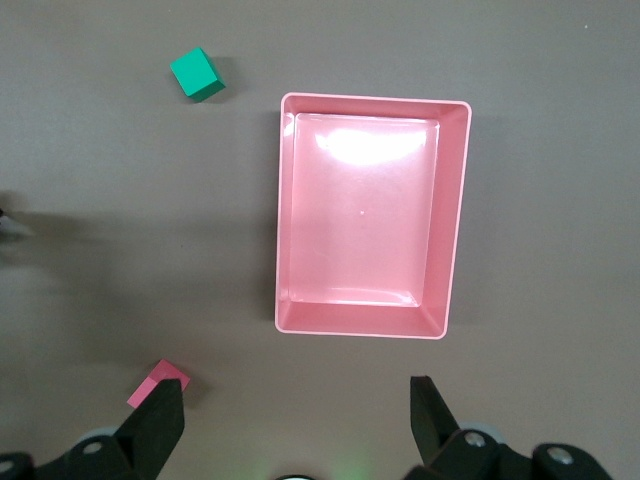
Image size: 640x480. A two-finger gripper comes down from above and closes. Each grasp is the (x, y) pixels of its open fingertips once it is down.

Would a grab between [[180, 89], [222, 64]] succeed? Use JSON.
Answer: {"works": true}

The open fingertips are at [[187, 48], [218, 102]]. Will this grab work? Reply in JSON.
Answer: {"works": true}

